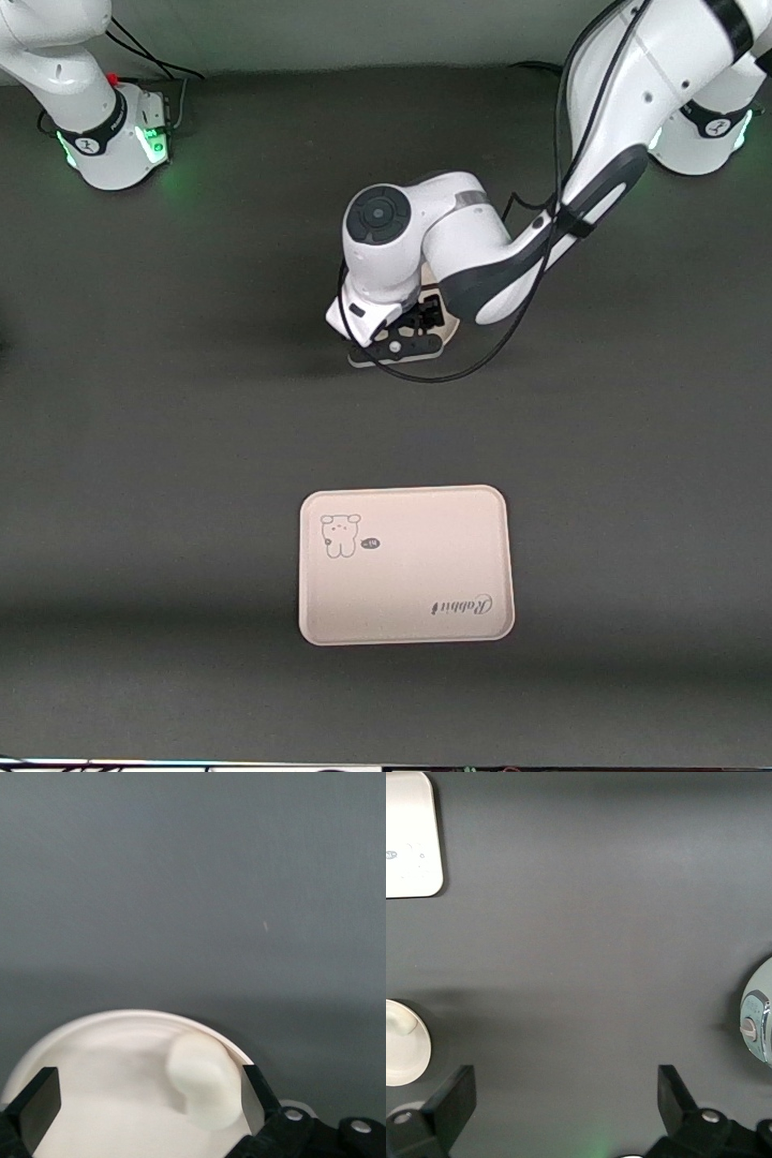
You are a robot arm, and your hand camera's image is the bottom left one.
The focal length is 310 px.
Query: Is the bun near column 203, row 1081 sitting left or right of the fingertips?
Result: right
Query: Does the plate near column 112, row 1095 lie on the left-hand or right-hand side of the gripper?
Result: left
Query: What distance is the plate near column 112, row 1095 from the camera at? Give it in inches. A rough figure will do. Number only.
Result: 9
